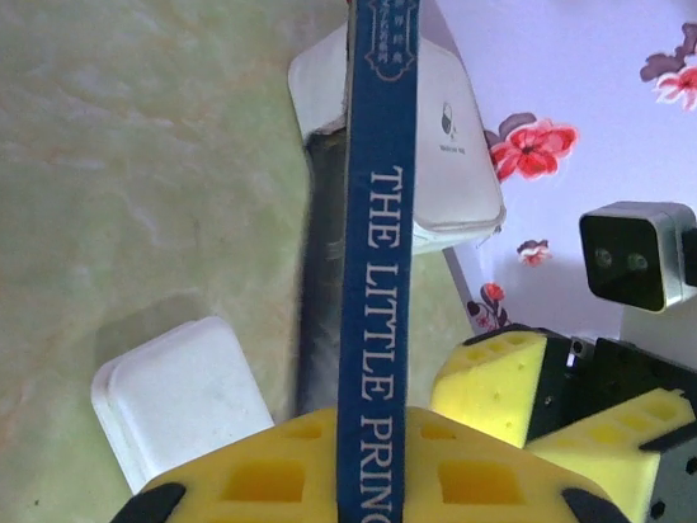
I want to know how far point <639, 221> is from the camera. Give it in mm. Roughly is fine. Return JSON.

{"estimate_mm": 195}

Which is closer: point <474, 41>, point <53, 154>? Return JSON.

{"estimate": "point <53, 154>"}

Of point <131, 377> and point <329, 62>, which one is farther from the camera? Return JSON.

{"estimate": "point <329, 62>"}

